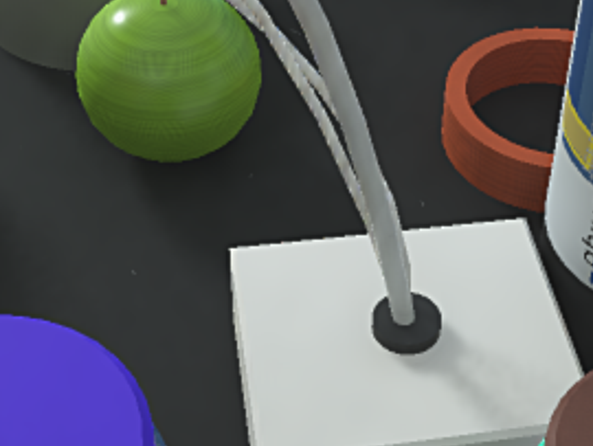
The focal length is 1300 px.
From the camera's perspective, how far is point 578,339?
1.461 ft

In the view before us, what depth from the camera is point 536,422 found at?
0.388 metres

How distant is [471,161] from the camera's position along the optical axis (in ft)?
1.690

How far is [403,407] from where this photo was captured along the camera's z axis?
0.393 metres

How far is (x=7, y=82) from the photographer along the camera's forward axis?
1.868 feet

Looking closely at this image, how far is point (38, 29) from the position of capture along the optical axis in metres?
0.564
